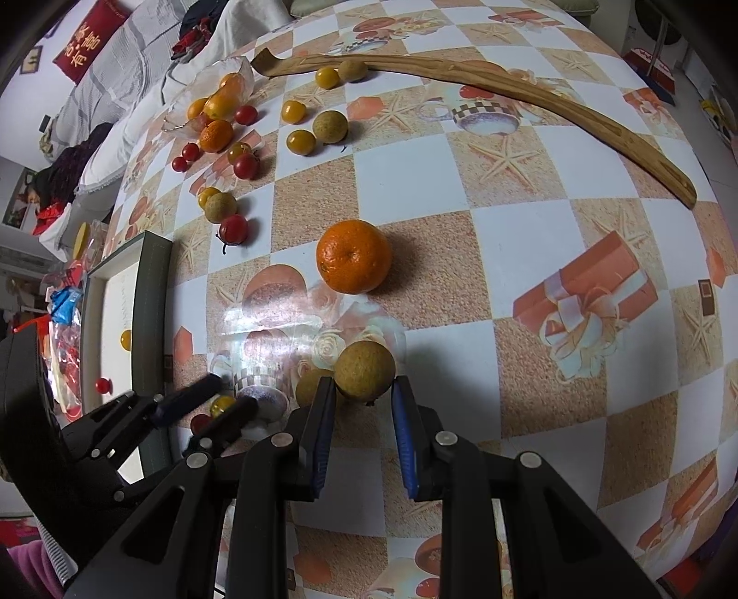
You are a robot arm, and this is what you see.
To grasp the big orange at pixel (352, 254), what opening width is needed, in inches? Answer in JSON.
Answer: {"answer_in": 1.5}
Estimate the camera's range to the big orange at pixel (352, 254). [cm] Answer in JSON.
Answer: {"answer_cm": 13.2}
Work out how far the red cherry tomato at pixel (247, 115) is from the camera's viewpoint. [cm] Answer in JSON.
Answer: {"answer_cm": 21.2}
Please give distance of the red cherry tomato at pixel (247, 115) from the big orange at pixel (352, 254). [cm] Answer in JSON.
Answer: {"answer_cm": 21.6}
